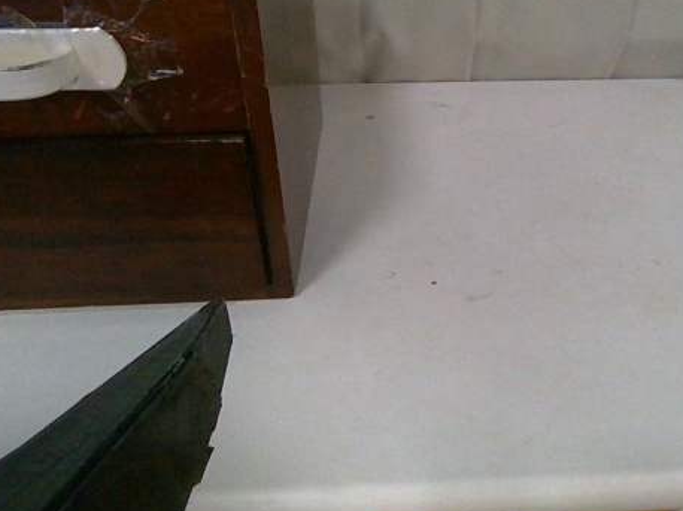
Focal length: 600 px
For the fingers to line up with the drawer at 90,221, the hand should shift nineteen centimetres to the left.
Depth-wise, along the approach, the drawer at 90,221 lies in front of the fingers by twenty centimetres.
